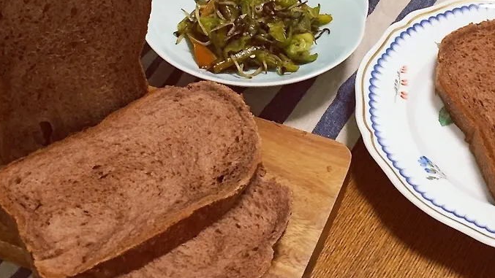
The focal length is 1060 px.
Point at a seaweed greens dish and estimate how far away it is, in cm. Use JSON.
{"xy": [252, 28], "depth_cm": 74.4}
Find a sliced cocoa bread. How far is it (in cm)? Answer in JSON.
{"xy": [131, 182], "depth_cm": 66.0}
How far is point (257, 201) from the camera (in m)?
0.663
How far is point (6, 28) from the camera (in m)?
0.646
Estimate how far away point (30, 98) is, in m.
0.677
